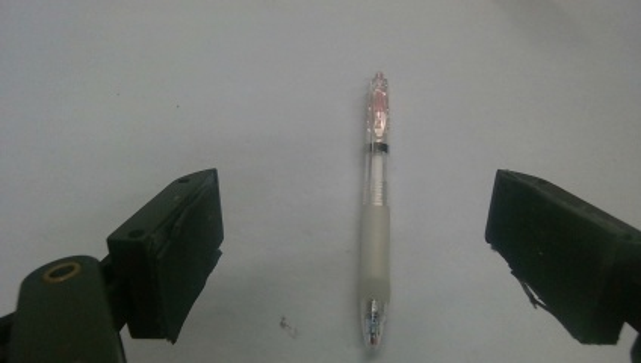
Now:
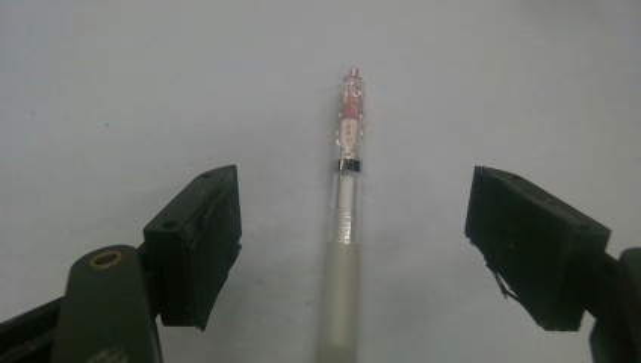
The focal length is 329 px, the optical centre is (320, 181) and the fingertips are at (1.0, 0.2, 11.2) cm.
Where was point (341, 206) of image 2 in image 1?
[374, 179]
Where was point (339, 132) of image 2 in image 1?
[369, 121]
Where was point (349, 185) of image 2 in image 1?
[380, 163]
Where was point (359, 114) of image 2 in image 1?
[386, 108]
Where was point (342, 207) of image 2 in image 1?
[375, 180]
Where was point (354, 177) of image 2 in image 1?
[383, 158]
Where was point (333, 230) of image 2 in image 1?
[367, 198]
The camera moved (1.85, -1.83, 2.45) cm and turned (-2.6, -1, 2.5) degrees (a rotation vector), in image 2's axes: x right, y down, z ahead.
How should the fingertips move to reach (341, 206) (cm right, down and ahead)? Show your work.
Match in image 1: (374, 179)
Lens distortion: small
Without the rotation = (374, 179) rotated by (2.6, 1, -2.5) degrees = (380, 162)
Disparity in y = 162 − 206 = -44 px
Pixels from centre = 162 − 181 = -19 px
Depth = (focal length × move down − pixels from centre × move ahead) / disparity = (329 × (-1.83) − (-19) × 2.45) / (-44) = (-602.07 − (-46.55)) / (-44) = -555.52 / (-44) = 12.6 cm
Right of the camera = (x − centre x) × depth / focal length = (341 − 320) × 12.6 / 329 = 0.8 cm
Down from the camera = (y − centre y) × depth / focal length = (206 − 181) × 12.6 / 329 = 1.0 cm
Offset = (right, down, depth) − fingertips = (0.8, 1.0, 12.6) − (1.0, 0.2, 11.2) = (-0.2, 0.8, 1.4) cm
Would the fingertips close on that exact spot? maybe
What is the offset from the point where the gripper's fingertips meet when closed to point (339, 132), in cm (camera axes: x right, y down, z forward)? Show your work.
Match in image 1: (369, 121)
Lens distortion: small
Without the rotation = (369, 121) rotated by (2.6, 1, -2.5) degrees = (372, 103)
Disparity in x = 372 − 339 = 33 px
Pixels from centre = 372 − 320 = 52 px
Depth = (focal length × move right − pixels from centre × move ahead) / disparity = (329 × 1.85 − 52 × 2.45) / 33 = (608.65 − 127.4) / 33 = 481.25 / 33 = 14.6 cm
Right of the camera = (x − centre x) × depth / focal length = (339 − 320) × 14.6 / 329 = 0.8 cm
Down from the camera = (y − centre y) × depth / focal length = (132 − 181) × 14.6 / 329 = -2.2 cm
Offset = (right, down, depth) − fingertips = (0.8, -2.2, 14.6) − (1.0, 0.2, 11.2) = (-0.2, -2.4, 3.4) cm
Would the fingertips close on that exact spot? no
